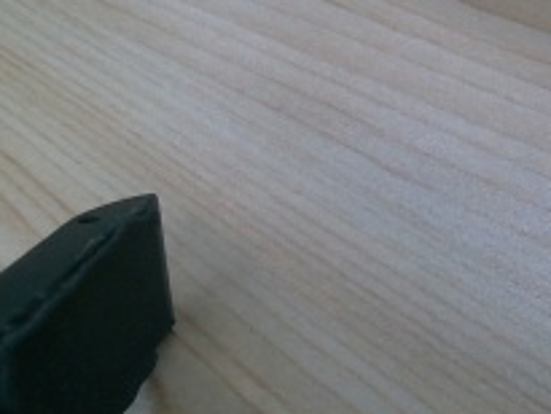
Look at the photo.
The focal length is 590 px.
farther from camera: the point at x=447, y=237 or the point at x=1, y=111? -> The point at x=1, y=111
How far from the camera would you say the pale wood-grain tabletop at x=466, y=79 is? -> About 4.6 inches
Range to the point at x=288, y=119? -> About 4.7 inches
Looking at this photo, what's the depth of the point at x=216, y=404? -> About 4.0 inches
I want to know how far the point at x=385, y=17 is from the camera. -> About 4.9 inches
